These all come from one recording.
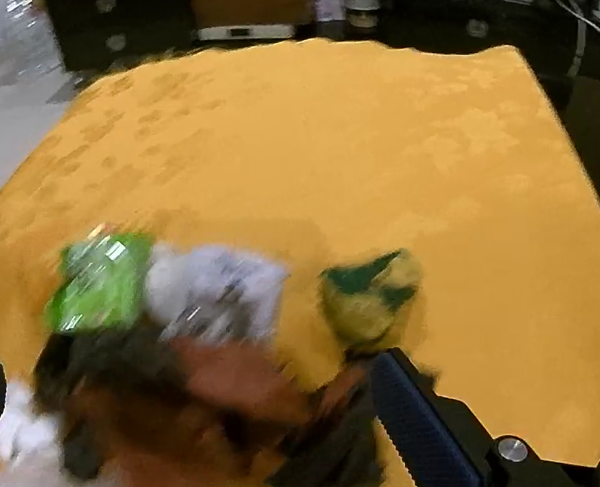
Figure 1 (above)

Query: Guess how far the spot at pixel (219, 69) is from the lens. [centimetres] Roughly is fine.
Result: 50
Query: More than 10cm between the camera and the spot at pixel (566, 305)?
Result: Yes.
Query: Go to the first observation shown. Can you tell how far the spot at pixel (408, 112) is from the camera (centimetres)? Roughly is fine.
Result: 42
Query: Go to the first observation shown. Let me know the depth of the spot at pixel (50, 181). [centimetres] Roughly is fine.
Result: 35
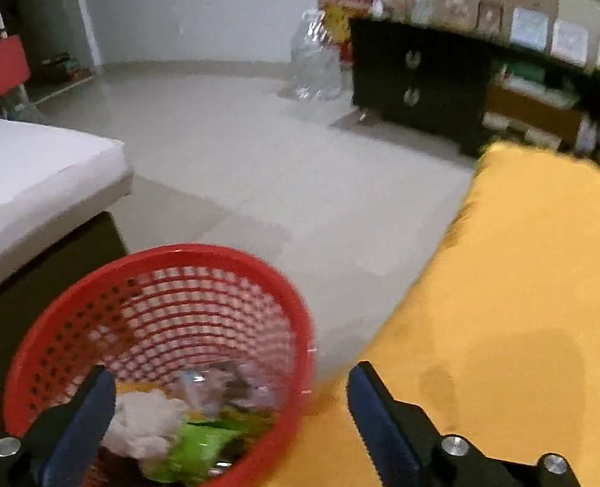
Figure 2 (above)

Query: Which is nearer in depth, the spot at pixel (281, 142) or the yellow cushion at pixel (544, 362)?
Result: yellow cushion at pixel (544, 362)
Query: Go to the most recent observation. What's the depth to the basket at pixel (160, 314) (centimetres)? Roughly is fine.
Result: 31
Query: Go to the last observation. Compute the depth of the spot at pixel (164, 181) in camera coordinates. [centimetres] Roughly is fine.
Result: 121
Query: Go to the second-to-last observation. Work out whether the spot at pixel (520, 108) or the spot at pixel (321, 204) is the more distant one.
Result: spot at pixel (520, 108)
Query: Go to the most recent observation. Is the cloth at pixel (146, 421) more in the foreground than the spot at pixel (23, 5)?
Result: Yes.
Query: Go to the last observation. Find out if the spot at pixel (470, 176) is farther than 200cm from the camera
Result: No.
